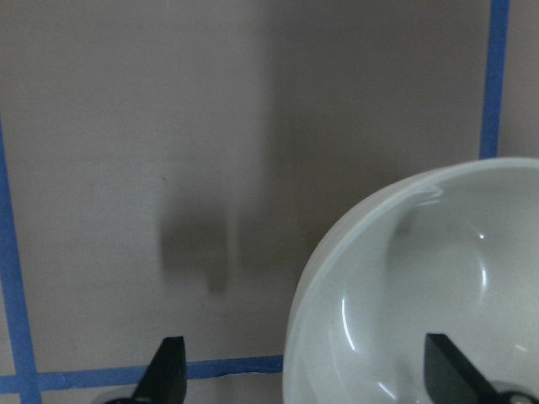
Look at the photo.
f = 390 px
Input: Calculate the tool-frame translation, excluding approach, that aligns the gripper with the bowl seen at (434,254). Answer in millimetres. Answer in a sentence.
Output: Move 73 millimetres to the right and 25 millimetres up.
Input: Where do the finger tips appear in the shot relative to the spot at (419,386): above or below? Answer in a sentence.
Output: The finger tips appear above the spot at (419,386) in the shot.
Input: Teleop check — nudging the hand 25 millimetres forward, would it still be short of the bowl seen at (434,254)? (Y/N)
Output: Y
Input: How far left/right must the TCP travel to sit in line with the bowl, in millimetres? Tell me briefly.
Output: 73 millimetres to the right, roughly.
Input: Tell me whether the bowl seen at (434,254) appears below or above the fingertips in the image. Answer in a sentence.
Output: In the image, the bowl seen at (434,254) is above the fingertips.
